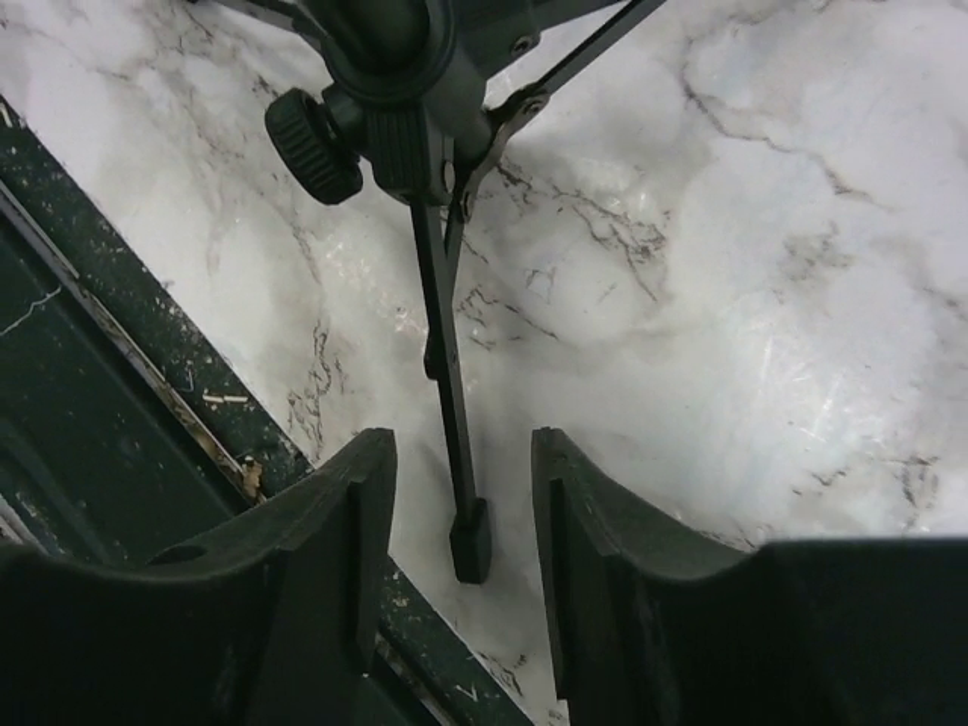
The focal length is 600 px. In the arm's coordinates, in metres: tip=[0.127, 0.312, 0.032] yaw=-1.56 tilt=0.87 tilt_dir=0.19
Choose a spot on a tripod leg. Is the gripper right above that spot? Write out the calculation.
Tripod leg: at (446, 394)
Spot straight below the gripper: (463, 444)
Offset right in the picture ~ -0.001 m
Offset up in the picture ~ 0.014 m
Picture right, in the arm's axes = (cos(yaw), sin(yaw)) = (cos(-1.56), sin(-1.56)) = (0.011, -1.000)
Picture up, in the arm's axes = (-sin(yaw), cos(yaw)) = (1.000, 0.011)
Move = offset right * picture right + offset up * picture up = -0.001 * (0.011, -1.000) + 0.014 * (1.000, 0.011) = (0.014, 0.001) m
Target = tip + move = (0.127, 0.312) + (0.014, 0.001) = (0.141, 0.313) m
Length of the move = sqrt(0.014**2 + 0.001**2) = 0.014 m
Lined up (within 0.02 m)? 0.014 < 0.02, so yes
